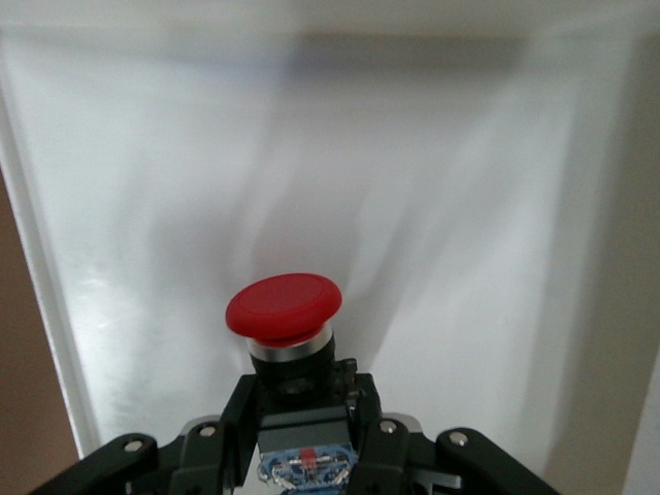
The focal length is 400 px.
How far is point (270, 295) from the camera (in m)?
0.140
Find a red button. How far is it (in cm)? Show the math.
Location: (283, 309)
Edge pixels: (227, 309), (337, 309)
Apparent span = 337 − 227 = 110 px
Physical span ≈ 3.7 cm
Distance from the camera = focal length × physical span / apparent span = 400 × 3.7 / 110 = 13.5 cm
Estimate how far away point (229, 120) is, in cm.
16.1
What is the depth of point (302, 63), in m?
0.155
